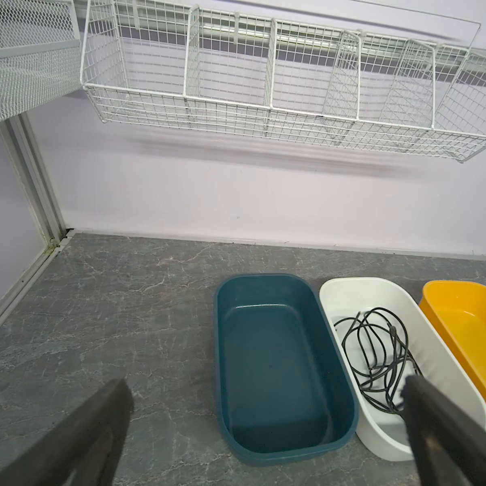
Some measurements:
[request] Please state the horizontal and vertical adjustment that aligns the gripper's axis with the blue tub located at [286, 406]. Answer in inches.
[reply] The alignment correction needed for the blue tub located at [286, 406] in the gripper's frame is 1.5 in right and 10.4 in down.
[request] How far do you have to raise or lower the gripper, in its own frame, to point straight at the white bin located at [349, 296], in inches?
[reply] The TCP, moving up or down in gripper coordinates to center on the white bin located at [349, 296], needs to go 8.7 in down.
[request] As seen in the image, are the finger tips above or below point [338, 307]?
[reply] The finger tips appear below point [338, 307] in the image.
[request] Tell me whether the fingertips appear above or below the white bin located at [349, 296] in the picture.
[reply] In the picture, the fingertips are below the white bin located at [349, 296].
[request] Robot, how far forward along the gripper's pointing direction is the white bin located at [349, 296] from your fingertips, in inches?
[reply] The white bin located at [349, 296] is 13.3 in ahead.
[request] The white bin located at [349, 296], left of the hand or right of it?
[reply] The answer is right.
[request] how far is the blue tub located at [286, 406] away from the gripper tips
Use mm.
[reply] My estimate: 317 mm.
